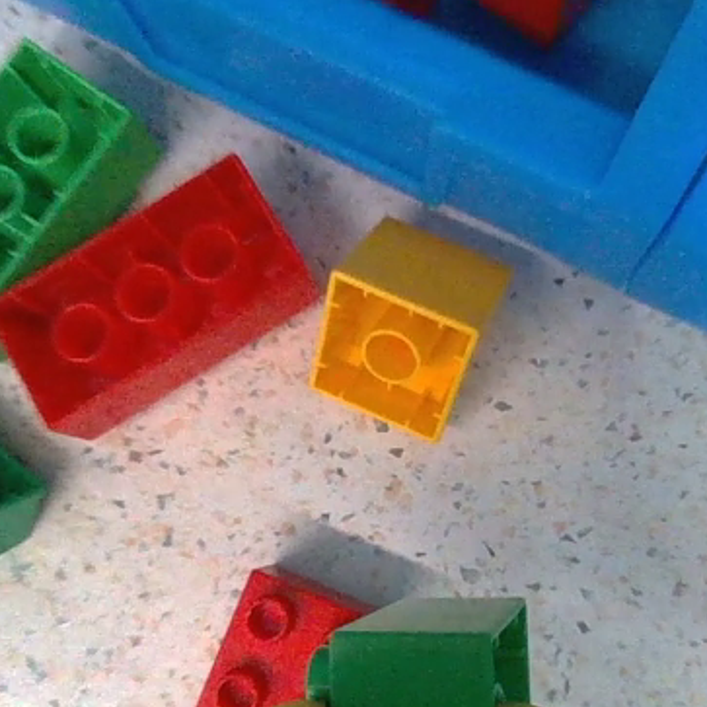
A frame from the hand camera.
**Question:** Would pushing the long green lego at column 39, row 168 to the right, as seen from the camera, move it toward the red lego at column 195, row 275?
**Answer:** Yes

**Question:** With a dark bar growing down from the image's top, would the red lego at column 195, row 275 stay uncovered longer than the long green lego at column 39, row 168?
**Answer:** Yes

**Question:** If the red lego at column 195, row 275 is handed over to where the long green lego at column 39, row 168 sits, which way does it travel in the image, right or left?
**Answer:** Left

